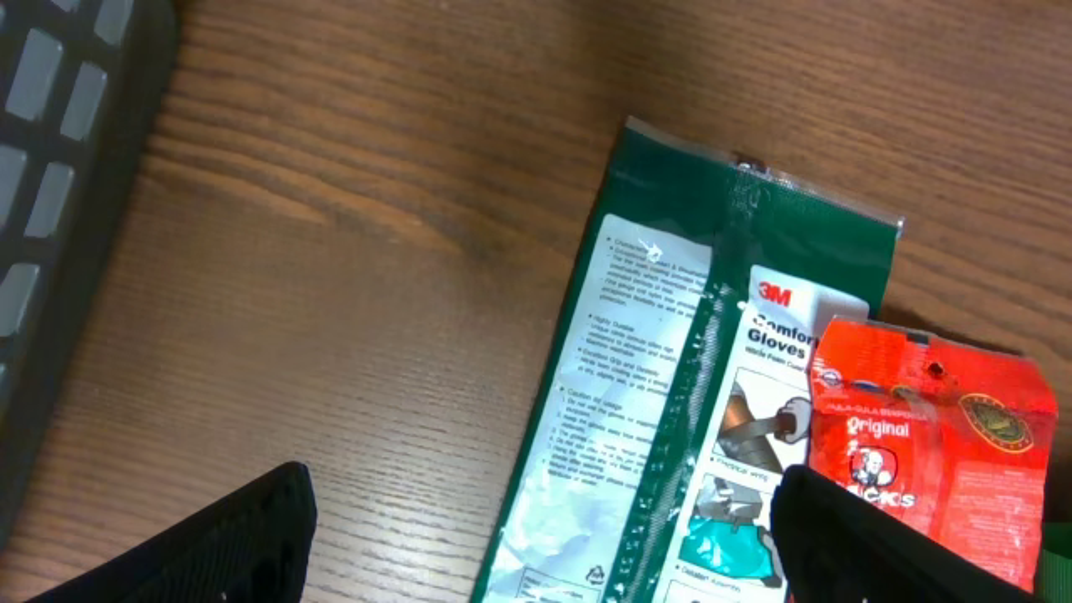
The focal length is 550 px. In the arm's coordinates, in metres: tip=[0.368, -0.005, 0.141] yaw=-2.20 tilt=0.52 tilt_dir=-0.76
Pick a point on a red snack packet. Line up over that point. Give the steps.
Red snack packet: pixel (935, 409)
Where the gripper would land: (507, 394)
Gap right in the picture ≈ 0.179 m
Gap up in the picture ≈ -0.002 m
Picture right, in the arm's axes = (cos(yaw), sin(yaw)) = (cos(-2.20), sin(-2.20)) = (-0.589, -0.808)
Picture up, in the arm's axes = (-sin(yaw), cos(yaw)) = (0.808, -0.589)
Move = gap right × picture right + gap up × picture up = 0.179 × (-0.589, -0.808) + (-0.002) × (0.808, -0.589) = (-0.107, -0.143) m
Goal = tip + move = (0.368, -0.005) + (-0.107, -0.143) = (0.261, -0.148) m
Length of the move = √((-0.107)² + (-0.143)²) = 0.179 m
Lined up before the move (within 0.02 m)? 0.179 ≥ 0.02, so no
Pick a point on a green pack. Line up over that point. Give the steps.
Green pack: pixel (727, 258)
Where the gripper would land: (507, 394)
Gap right in the picture ≈ 0.098 m
Gap up in the picture ≈ 0.063 m
Picture right, in the arm's axes = (cos(yaw), sin(yaw)) = (cos(-2.20), sin(-2.20)) = (-0.589, -0.808)
Picture up, in the arm's axes = (-sin(yaw), cos(yaw)) = (0.808, -0.589)
Move = gap right × picture right + gap up × picture up = 0.098 × (-0.589, -0.808) + 0.063 × (0.808, -0.589) = (-0.007, -0.116) m
Goal = tip + move = (0.368, -0.005) + (-0.007, -0.116) = (0.361, -0.121) m
Length of the move = √((-0.007)² + (-0.116)²) = 0.116 m
Lined up before the move (within 0.02 m)? 0.116 ≥ 0.02, so no
